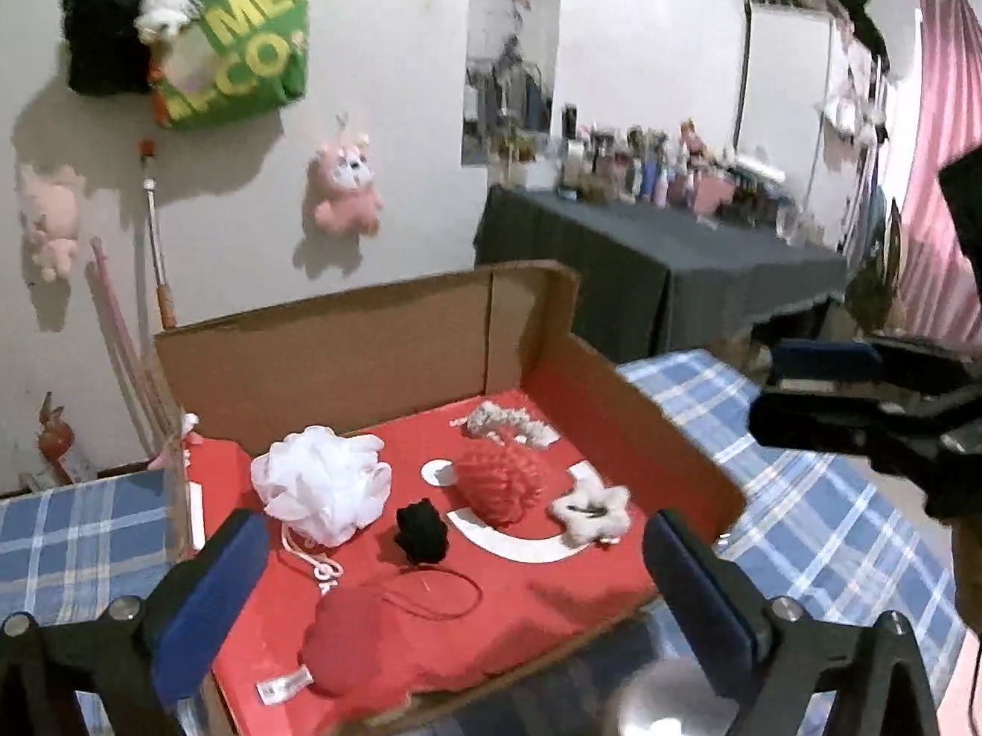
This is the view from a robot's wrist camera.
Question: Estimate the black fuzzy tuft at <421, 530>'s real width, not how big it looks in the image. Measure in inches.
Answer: Approximately 1.4 in.

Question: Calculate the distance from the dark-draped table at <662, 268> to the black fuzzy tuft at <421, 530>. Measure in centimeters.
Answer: About 69.4 cm.

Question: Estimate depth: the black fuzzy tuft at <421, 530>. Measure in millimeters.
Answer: Its depth is about 288 mm.

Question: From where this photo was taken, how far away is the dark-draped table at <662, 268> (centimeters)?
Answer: Depth: 76.1 cm.

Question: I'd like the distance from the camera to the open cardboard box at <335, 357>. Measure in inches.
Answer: The depth is 14.3 in.

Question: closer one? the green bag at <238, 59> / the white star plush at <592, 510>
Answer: Looks like the white star plush.

